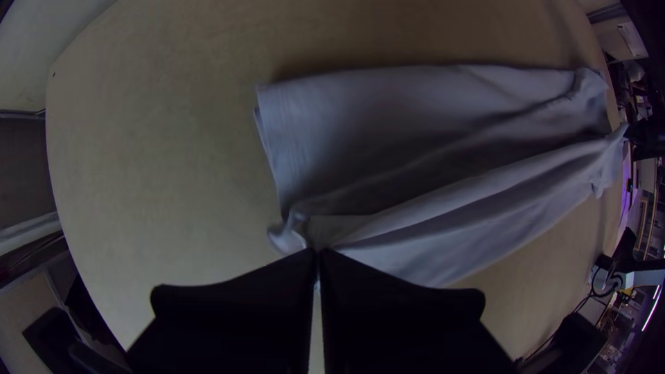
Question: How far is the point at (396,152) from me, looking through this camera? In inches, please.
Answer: Around 7.0 inches.

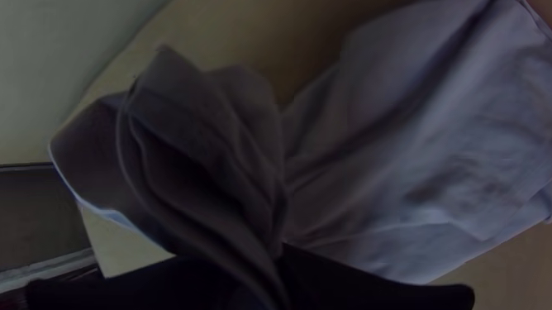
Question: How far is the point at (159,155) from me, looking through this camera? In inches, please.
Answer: Around 3.4 inches.

